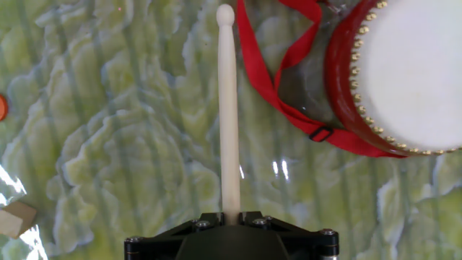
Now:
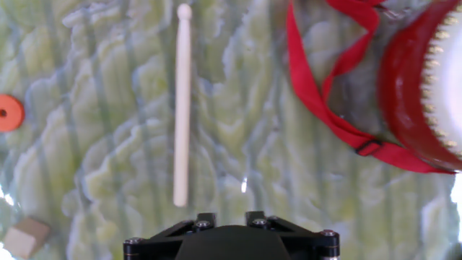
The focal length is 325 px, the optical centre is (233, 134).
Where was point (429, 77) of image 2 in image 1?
[356, 69]
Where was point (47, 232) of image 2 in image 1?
[34, 215]
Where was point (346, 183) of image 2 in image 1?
[303, 166]
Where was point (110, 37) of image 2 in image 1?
[79, 36]
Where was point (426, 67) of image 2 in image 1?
[354, 60]
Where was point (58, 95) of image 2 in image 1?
[36, 89]
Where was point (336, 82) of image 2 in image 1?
[291, 73]
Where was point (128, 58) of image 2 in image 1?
[97, 54]
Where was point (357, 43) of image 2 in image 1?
[306, 36]
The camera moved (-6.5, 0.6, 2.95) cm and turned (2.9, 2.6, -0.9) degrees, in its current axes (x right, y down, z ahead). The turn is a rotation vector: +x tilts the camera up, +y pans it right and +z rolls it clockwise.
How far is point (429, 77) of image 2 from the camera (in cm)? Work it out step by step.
In image 1: (356, 69)
Lens distortion: small
Corrected for the turn = (356, 69) rotated by (-2.9, -2.6, 0.9) degrees = (339, 89)
Parallax in x = 339 − 429 = -90 px
Pixels from centre = 339 − 233 = 106 px
Depth = (focal length × move right − pixels from centre × move ahead) ÷ parallax = (325 × (-6.5) − 106 × 2.95) ÷ (-90) = (-2112.5 − 312.7) ÷ (-90) = -2425.2 ÷ (-90) = 26.9 cm
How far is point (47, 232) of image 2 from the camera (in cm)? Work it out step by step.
In image 1: (34, 215)
Lens distortion: small
Corrected for the turn = (34, 215) rotated by (-2.9, -2.6, 0.9) degrees = (9, 232)
Parallax in x = 9 − 47 = -38 px
Pixels from centre = 9 − 233 = -224 px
Depth = (focal length × move right − pixels from centre × move ahead) ÷ parallax = (325 × (-6.5) − (-224) × 2.95) ÷ (-38) = (-2112.5 − (-660.8)) ÷ (-38) = -1451.7 ÷ (-38) = 38.2 cm
